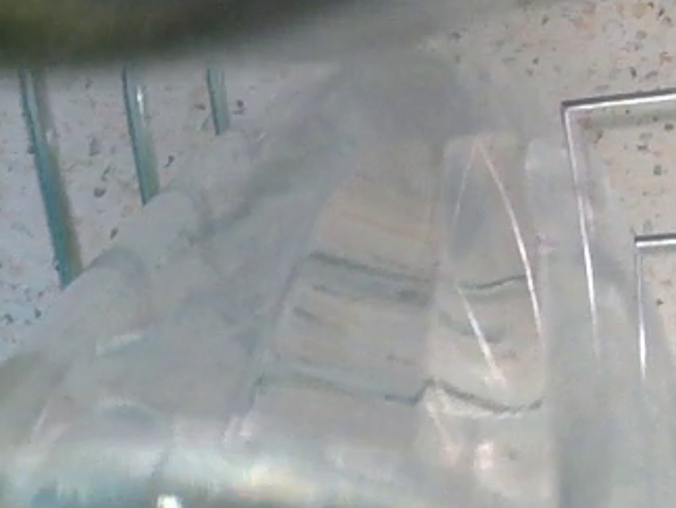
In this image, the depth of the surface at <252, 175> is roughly 19.2 cm.
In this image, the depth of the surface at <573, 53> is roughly 17.8 cm.
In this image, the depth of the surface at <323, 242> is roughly 19.1 cm.
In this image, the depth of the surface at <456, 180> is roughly 18.7 cm.
